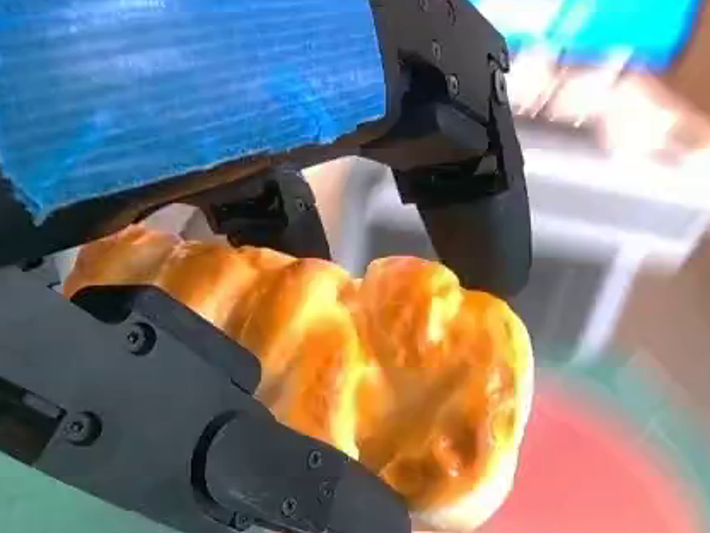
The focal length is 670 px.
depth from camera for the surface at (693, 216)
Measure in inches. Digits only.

43.6

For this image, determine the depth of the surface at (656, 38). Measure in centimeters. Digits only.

114.0

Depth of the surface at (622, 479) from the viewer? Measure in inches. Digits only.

13.1

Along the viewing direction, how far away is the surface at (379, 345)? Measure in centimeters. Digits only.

12.7

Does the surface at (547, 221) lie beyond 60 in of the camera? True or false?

False

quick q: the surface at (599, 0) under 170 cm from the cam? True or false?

True

